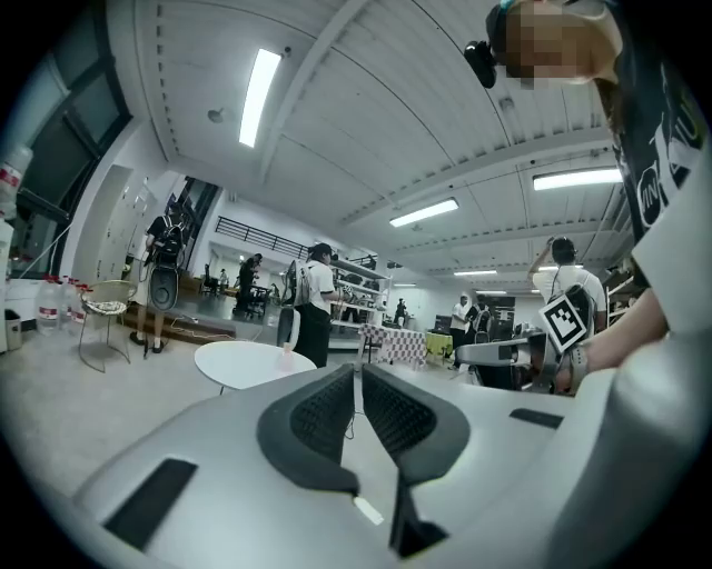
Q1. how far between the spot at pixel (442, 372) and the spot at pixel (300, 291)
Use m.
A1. roughly 3.124 m

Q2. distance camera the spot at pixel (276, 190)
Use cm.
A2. roughly 289.3 cm

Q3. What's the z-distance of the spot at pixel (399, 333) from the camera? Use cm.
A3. roughly 216.1 cm

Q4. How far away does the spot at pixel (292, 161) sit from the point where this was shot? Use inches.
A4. roughly 83.9 in

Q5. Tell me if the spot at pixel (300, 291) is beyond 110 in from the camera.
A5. no

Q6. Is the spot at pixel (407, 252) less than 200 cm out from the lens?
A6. no

